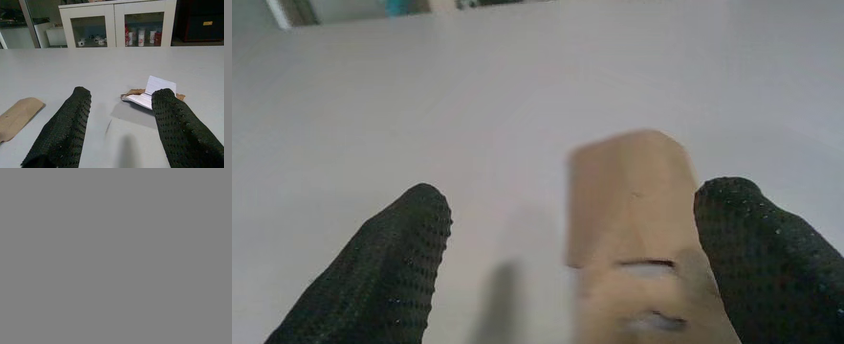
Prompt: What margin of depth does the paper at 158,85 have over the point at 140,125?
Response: ~4.1 cm

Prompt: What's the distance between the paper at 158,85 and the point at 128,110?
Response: ~6.9 cm

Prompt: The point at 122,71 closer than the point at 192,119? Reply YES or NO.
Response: NO

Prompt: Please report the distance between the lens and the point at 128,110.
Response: ~23.2 cm

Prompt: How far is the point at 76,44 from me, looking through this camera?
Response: ~98.6 cm

